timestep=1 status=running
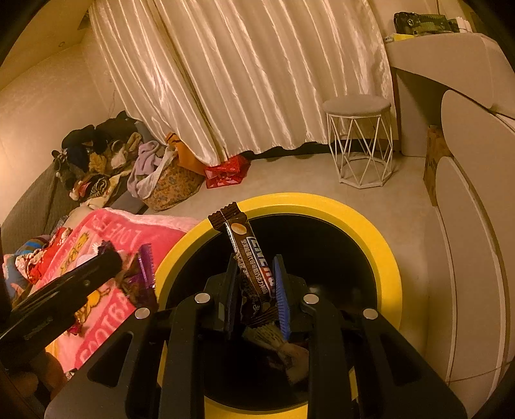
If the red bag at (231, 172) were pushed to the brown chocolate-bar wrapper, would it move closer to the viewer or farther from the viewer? closer
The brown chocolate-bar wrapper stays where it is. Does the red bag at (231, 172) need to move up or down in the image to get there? down
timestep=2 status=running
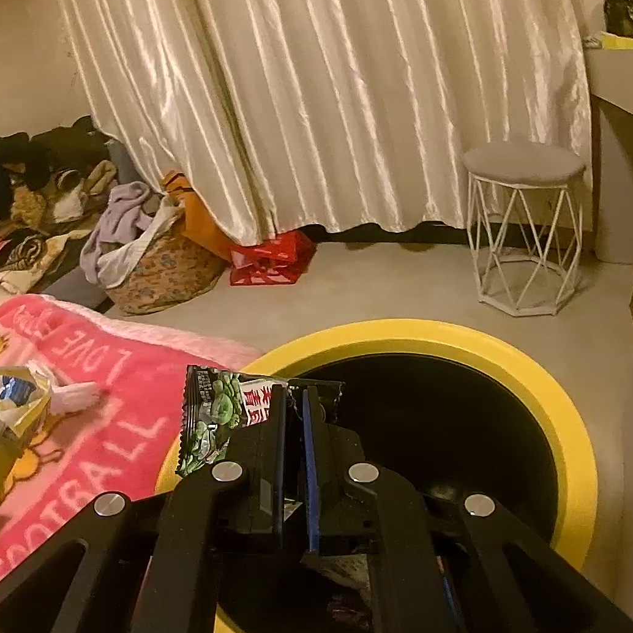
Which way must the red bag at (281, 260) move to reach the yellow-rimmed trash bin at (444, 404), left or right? right
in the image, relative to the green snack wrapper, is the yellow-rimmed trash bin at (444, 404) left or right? right
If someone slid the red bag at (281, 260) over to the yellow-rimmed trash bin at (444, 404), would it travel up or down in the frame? down
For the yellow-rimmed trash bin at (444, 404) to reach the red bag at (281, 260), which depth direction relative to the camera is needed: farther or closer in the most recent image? farther
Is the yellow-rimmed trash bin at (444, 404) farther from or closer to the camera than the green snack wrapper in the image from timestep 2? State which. farther
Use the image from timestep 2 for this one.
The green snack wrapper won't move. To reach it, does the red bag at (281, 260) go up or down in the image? down
